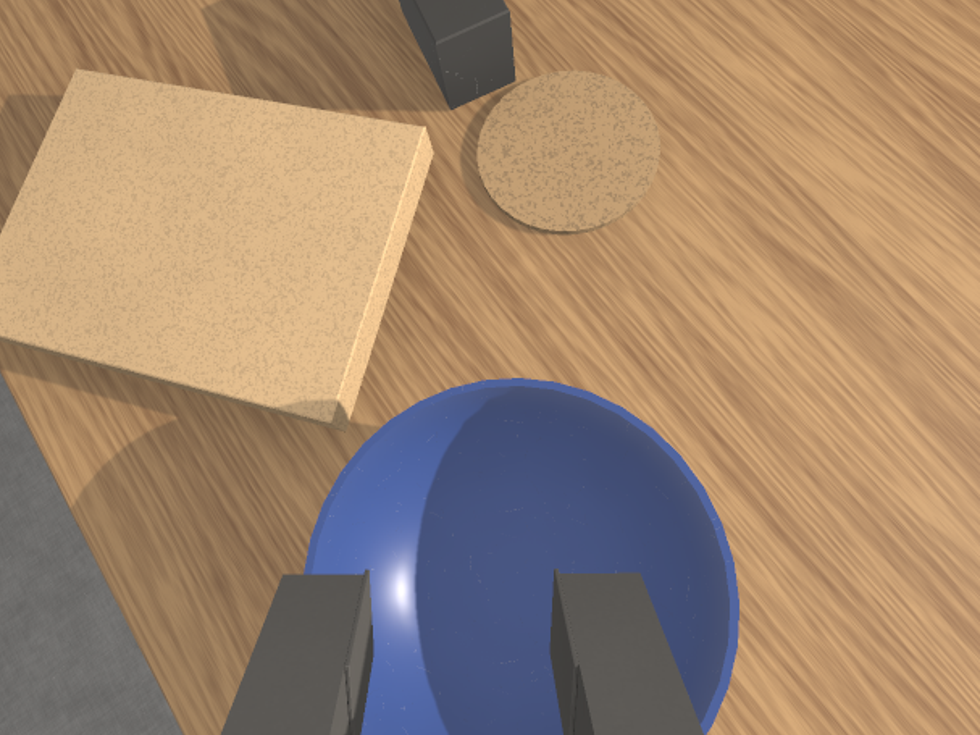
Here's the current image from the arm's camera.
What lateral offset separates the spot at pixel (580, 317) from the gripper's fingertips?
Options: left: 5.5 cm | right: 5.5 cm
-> right: 5.5 cm
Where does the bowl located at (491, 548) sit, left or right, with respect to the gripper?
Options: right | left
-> right
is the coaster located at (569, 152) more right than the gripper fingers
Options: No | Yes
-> Yes
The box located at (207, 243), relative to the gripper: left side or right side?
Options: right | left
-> left
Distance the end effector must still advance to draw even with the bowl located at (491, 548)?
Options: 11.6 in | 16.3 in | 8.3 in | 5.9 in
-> 5.9 in
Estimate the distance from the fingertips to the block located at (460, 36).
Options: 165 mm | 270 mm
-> 270 mm
